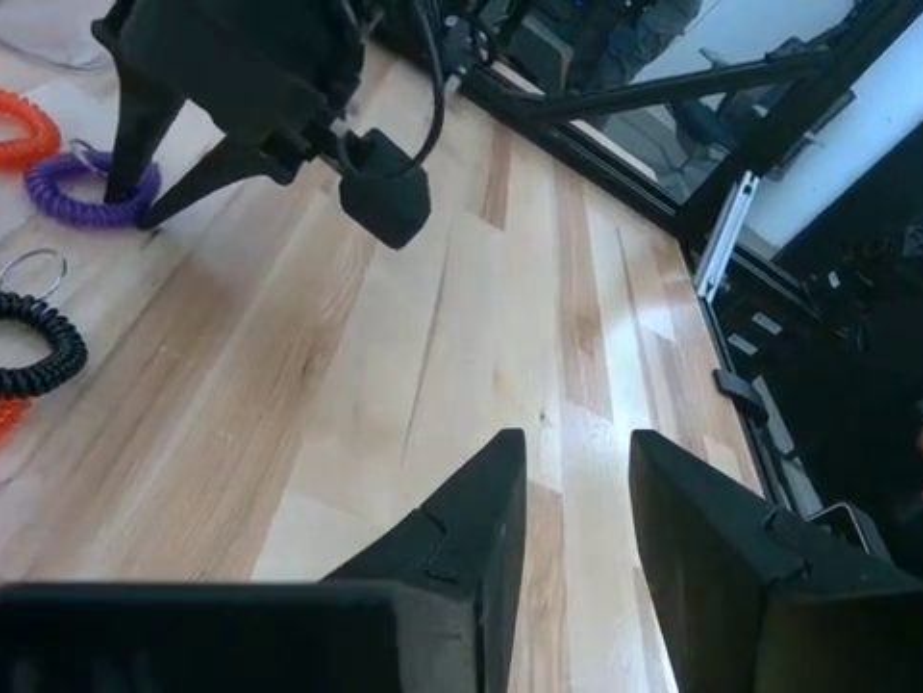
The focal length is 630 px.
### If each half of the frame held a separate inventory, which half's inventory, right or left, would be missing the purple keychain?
right

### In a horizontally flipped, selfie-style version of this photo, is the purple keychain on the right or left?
right

